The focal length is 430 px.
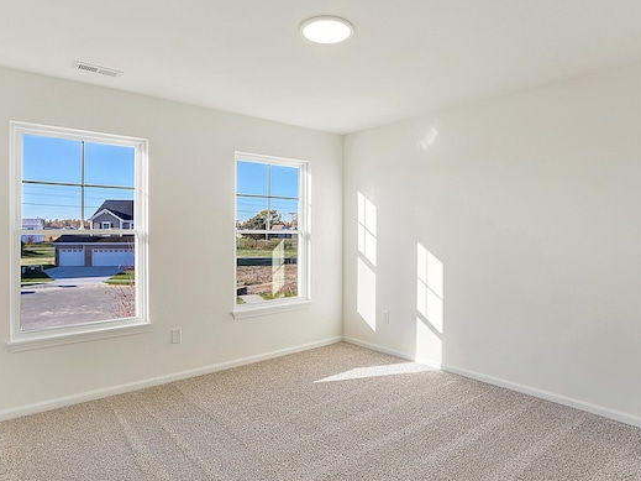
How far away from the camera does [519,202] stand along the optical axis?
3462 millimetres

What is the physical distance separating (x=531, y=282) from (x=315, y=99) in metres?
2.33

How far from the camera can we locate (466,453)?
252 centimetres

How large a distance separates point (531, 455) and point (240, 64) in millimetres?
3066

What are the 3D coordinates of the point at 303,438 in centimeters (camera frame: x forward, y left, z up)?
(277, 11, -126)

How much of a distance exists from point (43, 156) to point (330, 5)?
8.12 ft

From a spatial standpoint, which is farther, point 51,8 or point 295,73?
point 295,73

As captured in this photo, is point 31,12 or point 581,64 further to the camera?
point 581,64

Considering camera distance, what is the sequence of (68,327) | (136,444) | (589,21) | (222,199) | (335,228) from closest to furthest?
(589,21), (136,444), (68,327), (222,199), (335,228)

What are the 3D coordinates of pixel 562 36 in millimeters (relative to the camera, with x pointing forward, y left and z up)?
(2461, -1409, 1185)

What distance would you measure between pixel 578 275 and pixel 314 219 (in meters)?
2.68

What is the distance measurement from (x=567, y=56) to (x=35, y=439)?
13.7 ft

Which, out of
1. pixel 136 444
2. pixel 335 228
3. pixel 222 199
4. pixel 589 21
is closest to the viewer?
pixel 589 21

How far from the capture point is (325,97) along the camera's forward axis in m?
3.64

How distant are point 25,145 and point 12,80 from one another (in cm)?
44

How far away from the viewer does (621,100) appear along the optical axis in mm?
2880

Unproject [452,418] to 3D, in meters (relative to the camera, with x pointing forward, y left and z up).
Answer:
(2.99, -0.92, -1.24)

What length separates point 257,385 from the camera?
3.74 metres

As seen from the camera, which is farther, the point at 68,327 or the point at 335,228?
the point at 335,228

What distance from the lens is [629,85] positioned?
9.32 ft

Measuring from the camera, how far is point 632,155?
2.83 metres

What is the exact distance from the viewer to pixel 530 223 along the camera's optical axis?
339 centimetres

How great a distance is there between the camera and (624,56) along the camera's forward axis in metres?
2.71
